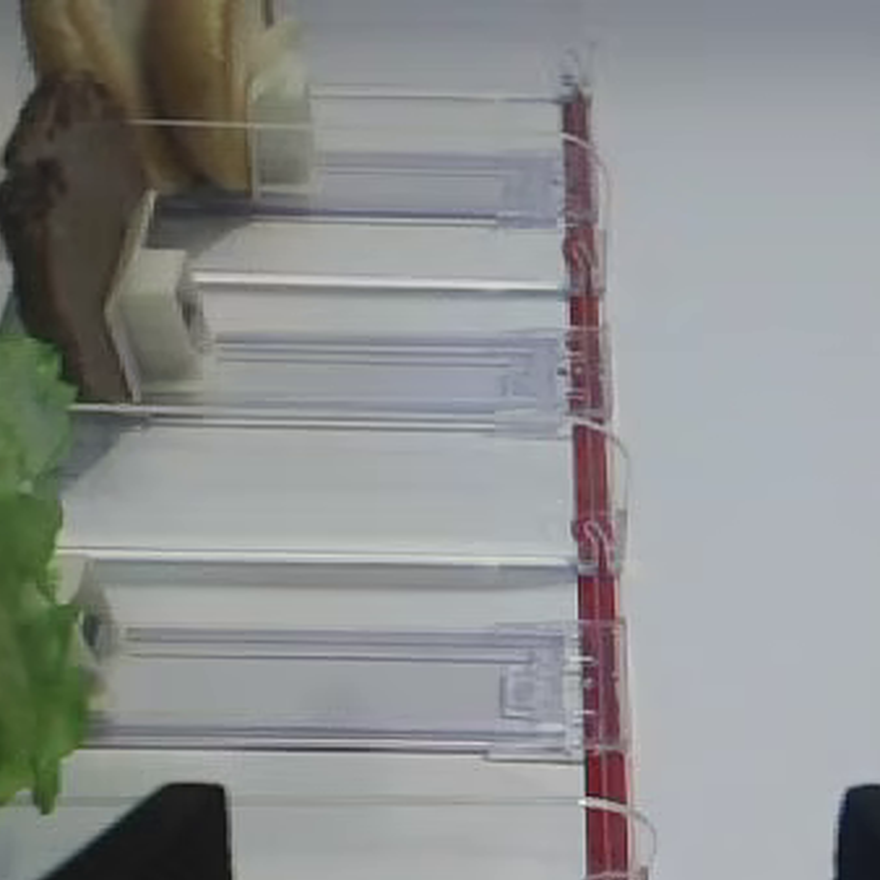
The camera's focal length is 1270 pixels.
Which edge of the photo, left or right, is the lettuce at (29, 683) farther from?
right
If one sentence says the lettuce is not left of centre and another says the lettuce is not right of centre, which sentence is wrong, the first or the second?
the first
